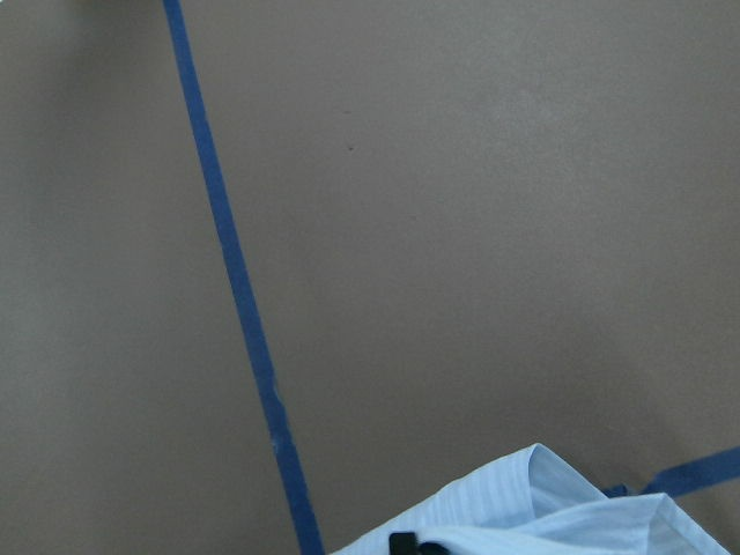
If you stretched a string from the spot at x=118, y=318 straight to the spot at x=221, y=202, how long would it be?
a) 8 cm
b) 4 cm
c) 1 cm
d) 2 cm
a
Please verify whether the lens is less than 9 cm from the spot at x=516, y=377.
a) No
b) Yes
a
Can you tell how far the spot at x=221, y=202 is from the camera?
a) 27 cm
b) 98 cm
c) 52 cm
a
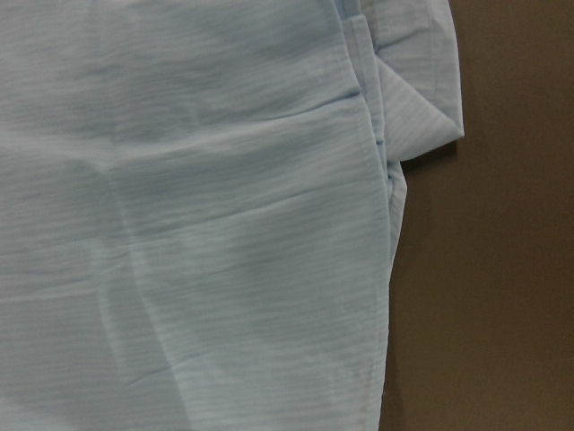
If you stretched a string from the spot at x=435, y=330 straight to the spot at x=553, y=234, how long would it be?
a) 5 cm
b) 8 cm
b
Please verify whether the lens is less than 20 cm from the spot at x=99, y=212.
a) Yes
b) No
b
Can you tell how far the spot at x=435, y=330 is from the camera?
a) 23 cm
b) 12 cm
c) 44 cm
a
